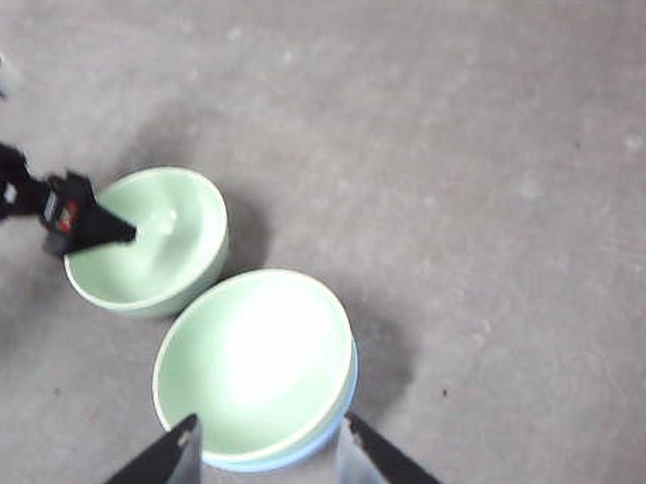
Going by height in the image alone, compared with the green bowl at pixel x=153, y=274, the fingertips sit lower.
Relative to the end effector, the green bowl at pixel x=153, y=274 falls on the left.
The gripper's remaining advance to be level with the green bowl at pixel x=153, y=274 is 0.393 meters.
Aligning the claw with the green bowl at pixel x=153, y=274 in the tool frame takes 0.099 meters left and 0.095 meters down.
